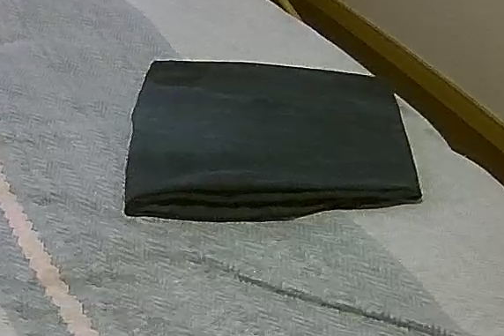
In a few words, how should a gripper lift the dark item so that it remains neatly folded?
Grasp all layers together, gently.
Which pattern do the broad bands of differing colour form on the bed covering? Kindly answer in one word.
Stripes
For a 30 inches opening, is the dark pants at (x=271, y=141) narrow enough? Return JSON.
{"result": true}
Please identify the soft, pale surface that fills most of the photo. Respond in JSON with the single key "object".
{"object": "bedspread"}
